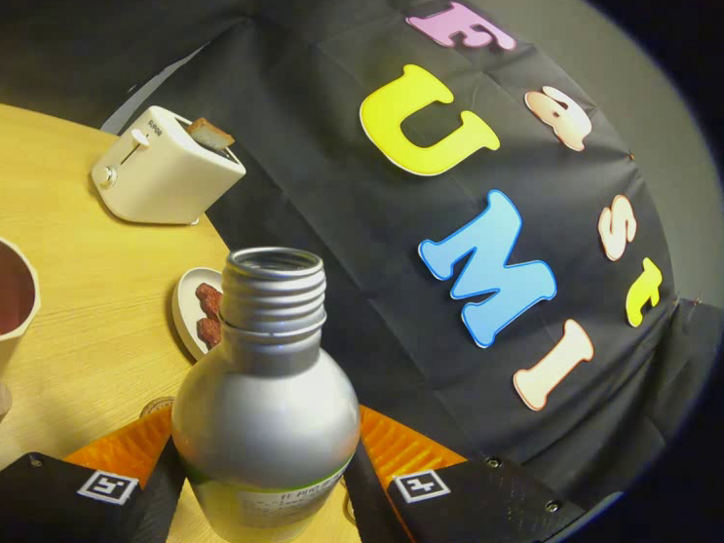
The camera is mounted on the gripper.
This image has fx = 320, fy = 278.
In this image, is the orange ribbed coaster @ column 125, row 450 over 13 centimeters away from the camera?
No
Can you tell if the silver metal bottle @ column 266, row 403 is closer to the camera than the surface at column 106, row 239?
Yes
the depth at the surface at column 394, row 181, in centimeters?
I'd estimate 69.7 centimeters.
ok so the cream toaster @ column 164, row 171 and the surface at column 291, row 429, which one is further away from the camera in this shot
The cream toaster @ column 164, row 171 is the more distant one.
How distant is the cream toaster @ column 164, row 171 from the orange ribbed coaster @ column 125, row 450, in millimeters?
It comes to 376 millimeters.
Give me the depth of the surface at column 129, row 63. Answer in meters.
The surface at column 129, row 63 sits about 0.548 meters away.
